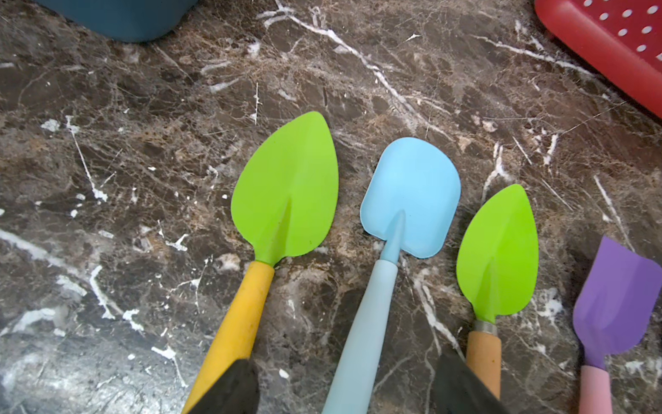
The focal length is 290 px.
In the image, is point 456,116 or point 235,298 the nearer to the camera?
point 235,298

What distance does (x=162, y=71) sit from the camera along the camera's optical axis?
22.5 centimetres

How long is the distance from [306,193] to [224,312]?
0.307 ft

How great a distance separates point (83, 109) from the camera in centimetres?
20.9

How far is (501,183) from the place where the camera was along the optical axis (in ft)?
0.840

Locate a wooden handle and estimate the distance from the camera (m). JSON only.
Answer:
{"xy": [485, 360], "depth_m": 0.192}

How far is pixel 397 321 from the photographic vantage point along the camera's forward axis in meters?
0.211

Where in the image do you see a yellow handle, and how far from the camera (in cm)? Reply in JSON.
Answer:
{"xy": [240, 325], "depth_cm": 17.1}

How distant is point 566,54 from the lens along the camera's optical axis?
1.026ft

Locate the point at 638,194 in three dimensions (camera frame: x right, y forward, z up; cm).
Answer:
(32.5, 28.2, 1.3)

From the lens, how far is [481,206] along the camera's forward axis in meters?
0.247

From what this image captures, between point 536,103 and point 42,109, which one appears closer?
point 42,109

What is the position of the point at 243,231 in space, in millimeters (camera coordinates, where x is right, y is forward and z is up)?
(-61, 204, -16)

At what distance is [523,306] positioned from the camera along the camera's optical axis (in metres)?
0.223

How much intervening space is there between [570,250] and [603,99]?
0.600 ft

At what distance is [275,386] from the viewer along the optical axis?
0.188 metres

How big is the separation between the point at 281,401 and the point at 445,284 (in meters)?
0.143

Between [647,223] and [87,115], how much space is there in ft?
1.656

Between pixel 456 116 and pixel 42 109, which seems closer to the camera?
pixel 42 109
